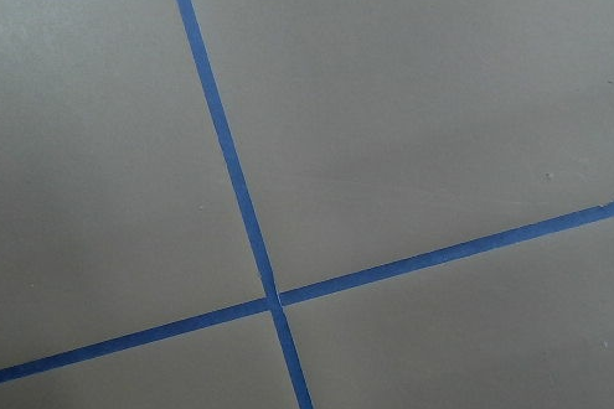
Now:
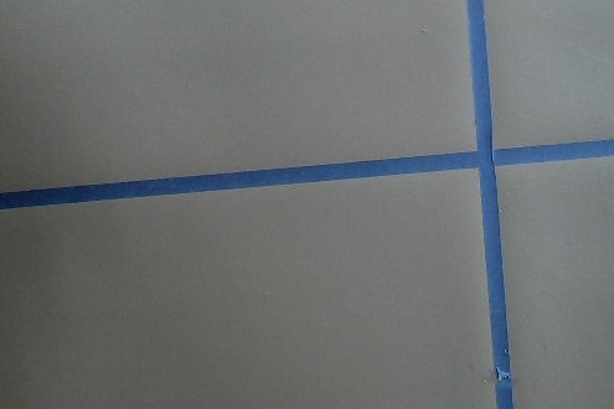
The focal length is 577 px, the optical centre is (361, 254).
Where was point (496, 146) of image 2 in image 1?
[280, 290]
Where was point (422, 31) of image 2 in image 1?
[200, 208]
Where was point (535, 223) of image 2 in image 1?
[325, 348]
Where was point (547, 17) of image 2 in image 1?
[298, 176]
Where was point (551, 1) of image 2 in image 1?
[298, 162]
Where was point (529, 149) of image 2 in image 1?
[307, 288]
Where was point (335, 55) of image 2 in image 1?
[136, 241]
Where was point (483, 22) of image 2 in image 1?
[247, 191]
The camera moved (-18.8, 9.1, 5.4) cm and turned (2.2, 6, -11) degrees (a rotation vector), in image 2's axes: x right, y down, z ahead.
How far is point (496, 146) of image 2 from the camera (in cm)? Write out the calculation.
Same point in image 1: (280, 290)
Lens distortion: small
With the camera's turn undone = (280, 290) rotated by (-2.2, -6, 11) degrees = (210, 291)
Shift in x = 210 - 496 = -286 px
Pixels from centre = 210 - 361 = -151 px
Depth = (focal length × move right - pixels from centre × move ahead) / shift = (577 × (-18.8) - (-151) × 5.4) / (-286) = (-10847.6 - (-815.4)) / (-286) = -10032.2 / (-286) = 35.1 cm
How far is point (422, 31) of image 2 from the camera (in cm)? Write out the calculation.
Same point in image 1: (200, 208)
Lens distortion: small
With the camera's turn undone = (200, 208) rotated by (-2.2, -6, 11) degrees = (144, 192)
Shift in x = 144 - 422 = -278 px
Pixels from centre = 144 - 361 = -217 px
Depth = (focal length × move right - pixels from centre × move ahead) / shift = (577 × (-18.8) - (-217) × 5.4) / (-278) = (-10847.6 - (-1171.8)) / (-278) = -9675.8 / (-278) = 34.8 cm
